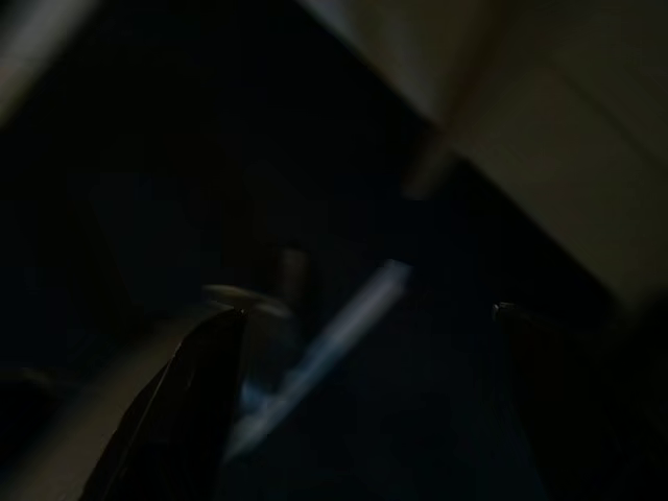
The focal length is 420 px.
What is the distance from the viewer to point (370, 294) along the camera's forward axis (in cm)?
63.6

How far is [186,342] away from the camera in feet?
0.283

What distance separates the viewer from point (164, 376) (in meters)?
0.077

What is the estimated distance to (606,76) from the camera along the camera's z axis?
762mm

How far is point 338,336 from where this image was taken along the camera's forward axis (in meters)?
0.625

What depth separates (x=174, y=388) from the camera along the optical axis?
0.241ft

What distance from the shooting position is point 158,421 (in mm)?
68

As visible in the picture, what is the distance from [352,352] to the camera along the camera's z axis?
2.041 ft
